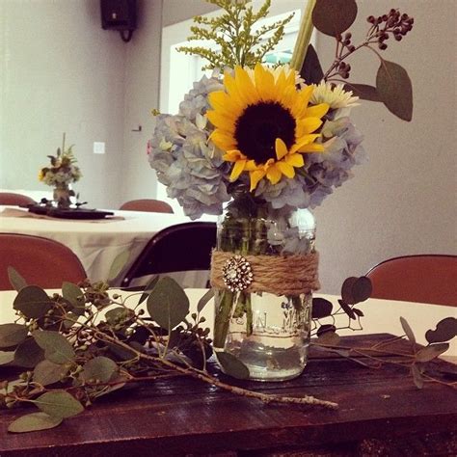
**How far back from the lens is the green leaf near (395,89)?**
109.3 centimeters

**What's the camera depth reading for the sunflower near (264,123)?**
104.2 centimeters

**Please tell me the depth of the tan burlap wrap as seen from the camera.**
106.2 centimeters

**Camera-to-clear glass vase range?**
107.6 centimeters

